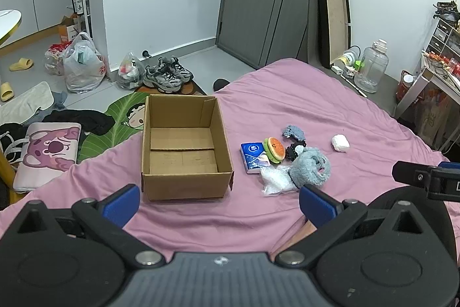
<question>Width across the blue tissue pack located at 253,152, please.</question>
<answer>approx. 52 millimeters</answer>
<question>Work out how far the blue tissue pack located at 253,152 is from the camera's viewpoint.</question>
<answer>approx. 515 millimeters</answer>
